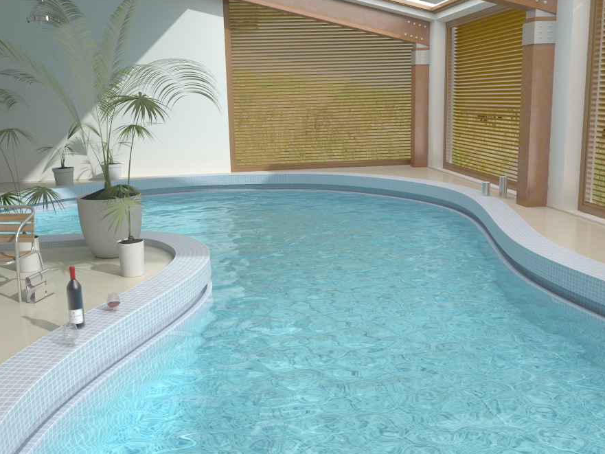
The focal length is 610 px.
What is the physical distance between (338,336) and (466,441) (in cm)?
162

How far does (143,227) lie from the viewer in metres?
9.10

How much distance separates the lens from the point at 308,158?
69.2 feet

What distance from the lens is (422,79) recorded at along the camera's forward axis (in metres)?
13.0

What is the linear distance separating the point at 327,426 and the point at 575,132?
6.11 metres

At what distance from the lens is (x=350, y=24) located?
12.6 metres

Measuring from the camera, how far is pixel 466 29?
40.1 ft

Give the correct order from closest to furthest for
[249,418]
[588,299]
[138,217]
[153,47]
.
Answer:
1. [249,418]
2. [588,299]
3. [138,217]
4. [153,47]

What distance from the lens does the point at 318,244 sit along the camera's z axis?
25.5 ft

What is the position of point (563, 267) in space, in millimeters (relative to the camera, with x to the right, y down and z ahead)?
(2303, 357, 5462)

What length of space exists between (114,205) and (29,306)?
108cm

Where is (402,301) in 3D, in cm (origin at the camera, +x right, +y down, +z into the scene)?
(92, 68, 562)

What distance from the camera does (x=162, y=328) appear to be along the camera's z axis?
5.07 m

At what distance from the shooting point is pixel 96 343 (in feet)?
13.3

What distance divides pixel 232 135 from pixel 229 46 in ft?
6.17

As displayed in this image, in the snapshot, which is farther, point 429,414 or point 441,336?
point 441,336

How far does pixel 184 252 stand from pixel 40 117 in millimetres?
7953

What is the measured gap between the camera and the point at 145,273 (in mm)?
5780

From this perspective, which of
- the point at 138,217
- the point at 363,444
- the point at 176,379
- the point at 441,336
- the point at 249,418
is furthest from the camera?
the point at 138,217

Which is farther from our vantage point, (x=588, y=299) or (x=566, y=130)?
(x=566, y=130)

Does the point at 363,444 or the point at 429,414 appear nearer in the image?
the point at 363,444

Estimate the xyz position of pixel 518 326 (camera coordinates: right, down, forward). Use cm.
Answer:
(173, 80, 496)

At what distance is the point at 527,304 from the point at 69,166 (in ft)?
33.6
